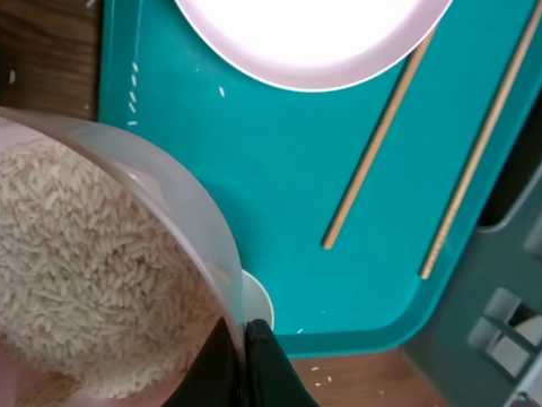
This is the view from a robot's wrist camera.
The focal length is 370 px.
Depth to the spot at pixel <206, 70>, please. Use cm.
21.4 cm

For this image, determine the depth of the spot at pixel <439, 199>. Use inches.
12.6 in

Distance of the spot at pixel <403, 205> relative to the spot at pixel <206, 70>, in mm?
191 mm

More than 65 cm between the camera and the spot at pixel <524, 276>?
no

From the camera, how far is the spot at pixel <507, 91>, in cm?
28.9 cm

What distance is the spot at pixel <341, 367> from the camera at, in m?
0.379 m

